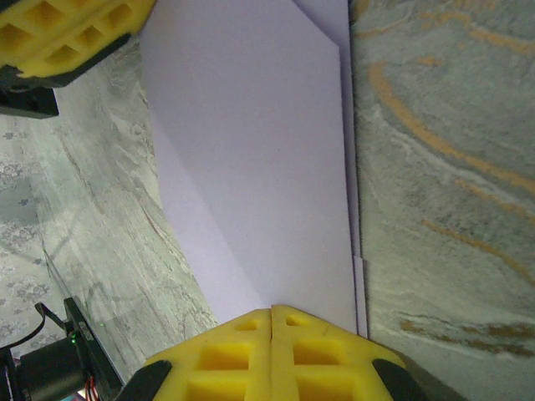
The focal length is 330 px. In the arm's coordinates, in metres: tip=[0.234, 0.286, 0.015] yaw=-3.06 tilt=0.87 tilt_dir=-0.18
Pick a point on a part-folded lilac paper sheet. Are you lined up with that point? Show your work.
Part-folded lilac paper sheet: pixel (242, 74)
Where the gripper would land if lowered straight down: (281, 319)
Error right in the picture ≈ -0.009 m
Error up in the picture ≈ 0.068 m
Picture right, in the arm's axes = (cos(yaw), sin(yaw)) = (cos(-3.06), sin(-3.06)) = (-0.997, -0.082)
Picture up, in the arm's axes = (-sin(yaw), cos(yaw)) = (0.082, -0.997)
Move = error right × picture right + error up × picture up = -0.009 × (-0.997, -0.082) + 0.068 × (0.082, -0.997) = (0.015, -0.067) m
Target = tip + move = (0.234, 0.286) + (0.015, -0.067) = (0.249, 0.219) m
Distance to move = √(0.015² + (-0.067)²) = 0.069 m
Lined up (within 0.02 m)? 0.069 ≥ 0.02, so no
